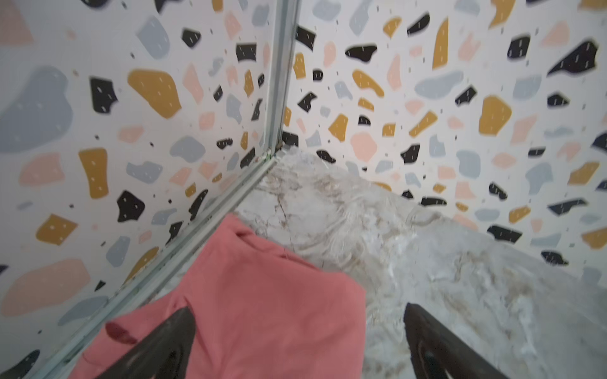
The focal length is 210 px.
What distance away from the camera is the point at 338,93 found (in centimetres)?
41.0

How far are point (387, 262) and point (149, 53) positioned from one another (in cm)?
38.7

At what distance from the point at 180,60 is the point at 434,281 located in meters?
0.443

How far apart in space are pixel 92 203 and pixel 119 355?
138mm

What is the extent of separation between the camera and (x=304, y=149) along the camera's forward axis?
0.511 meters

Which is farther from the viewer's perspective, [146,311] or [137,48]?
[146,311]

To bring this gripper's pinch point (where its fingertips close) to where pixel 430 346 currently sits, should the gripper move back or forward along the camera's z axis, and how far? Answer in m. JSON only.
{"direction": "back", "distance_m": 0.020}

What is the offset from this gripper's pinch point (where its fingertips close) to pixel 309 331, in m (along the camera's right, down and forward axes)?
(0.012, 0.082, 0.133)

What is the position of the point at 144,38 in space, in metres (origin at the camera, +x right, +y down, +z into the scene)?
(-0.145, -0.141, 0.199)

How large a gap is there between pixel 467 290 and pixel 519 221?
0.209 meters

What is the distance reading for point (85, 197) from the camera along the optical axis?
8.13 inches

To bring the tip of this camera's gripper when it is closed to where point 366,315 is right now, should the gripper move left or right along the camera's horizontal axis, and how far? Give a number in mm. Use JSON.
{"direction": "right", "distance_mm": 88}

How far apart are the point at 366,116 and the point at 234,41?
0.847 ft

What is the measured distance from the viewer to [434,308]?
302mm

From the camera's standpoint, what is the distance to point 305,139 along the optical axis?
1.628 feet

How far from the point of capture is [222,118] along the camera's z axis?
34.0 centimetres

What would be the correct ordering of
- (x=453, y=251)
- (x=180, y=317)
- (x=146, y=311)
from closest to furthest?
(x=180, y=317), (x=146, y=311), (x=453, y=251)

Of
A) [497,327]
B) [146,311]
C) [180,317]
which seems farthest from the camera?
[497,327]

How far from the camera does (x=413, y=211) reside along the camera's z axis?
1.413 feet

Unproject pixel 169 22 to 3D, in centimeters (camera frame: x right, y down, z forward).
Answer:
(-13.0, -16.5, 21.3)

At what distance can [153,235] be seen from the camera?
303 mm

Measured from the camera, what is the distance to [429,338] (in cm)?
7.5

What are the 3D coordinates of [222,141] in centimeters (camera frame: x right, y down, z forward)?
(-13.2, -9.1, 36.3)

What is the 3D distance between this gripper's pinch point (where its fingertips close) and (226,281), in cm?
16.4

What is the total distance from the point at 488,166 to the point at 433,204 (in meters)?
0.115

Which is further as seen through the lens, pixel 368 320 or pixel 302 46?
pixel 302 46

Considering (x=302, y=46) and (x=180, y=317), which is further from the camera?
(x=302, y=46)
